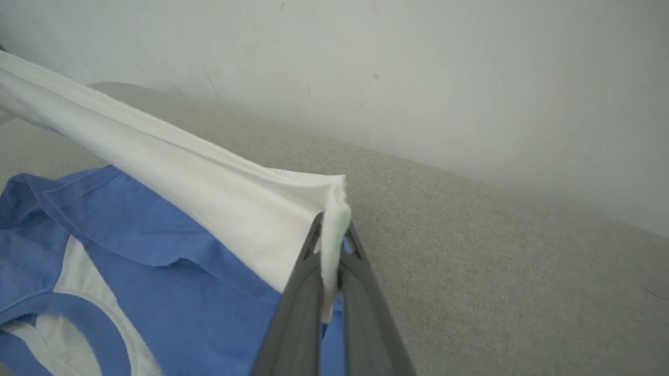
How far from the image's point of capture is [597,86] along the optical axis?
0.264 meters

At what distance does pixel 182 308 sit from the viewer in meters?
0.203

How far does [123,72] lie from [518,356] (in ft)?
3.067

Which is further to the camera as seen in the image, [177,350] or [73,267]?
[73,267]

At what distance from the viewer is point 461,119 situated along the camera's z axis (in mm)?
361

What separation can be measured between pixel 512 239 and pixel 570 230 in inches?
3.06

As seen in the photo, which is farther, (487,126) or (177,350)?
(487,126)

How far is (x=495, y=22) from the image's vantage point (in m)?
0.265

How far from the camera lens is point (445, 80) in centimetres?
33.1

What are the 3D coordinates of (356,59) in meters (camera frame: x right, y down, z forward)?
(0.033, -0.182, 0.364)

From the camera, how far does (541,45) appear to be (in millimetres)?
262

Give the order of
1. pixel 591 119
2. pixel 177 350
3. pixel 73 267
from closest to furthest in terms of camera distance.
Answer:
pixel 177 350
pixel 73 267
pixel 591 119

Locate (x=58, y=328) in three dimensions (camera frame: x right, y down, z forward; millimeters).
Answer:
(-215, 111, 188)

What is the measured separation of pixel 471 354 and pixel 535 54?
305 millimetres

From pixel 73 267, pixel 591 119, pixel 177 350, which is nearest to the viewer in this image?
pixel 177 350

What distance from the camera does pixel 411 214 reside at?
0.887ft

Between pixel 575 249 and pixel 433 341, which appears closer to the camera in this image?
pixel 433 341

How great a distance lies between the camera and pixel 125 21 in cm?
51.1

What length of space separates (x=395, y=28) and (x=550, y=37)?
0.164 m

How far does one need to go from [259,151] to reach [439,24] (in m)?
0.268

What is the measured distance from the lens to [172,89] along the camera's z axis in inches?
24.11

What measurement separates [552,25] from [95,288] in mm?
496

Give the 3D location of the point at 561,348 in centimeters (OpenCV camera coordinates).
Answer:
(17.3, 12.2, 18.4)
